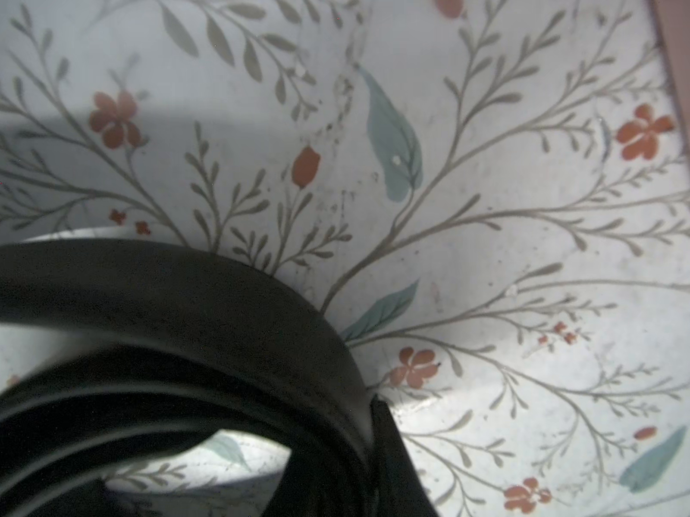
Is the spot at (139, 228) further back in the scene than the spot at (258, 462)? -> No.
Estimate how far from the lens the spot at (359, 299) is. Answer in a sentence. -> Along the camera's viewing axis, the spot at (359, 299) is 8.9 cm out.
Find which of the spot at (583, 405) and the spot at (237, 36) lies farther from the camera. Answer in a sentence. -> Of the spot at (583, 405) and the spot at (237, 36), the camera is farther from the spot at (583, 405).
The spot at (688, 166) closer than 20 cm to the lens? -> Yes.
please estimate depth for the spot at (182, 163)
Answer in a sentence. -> The distance from the camera to the spot at (182, 163) is 7.7 cm.
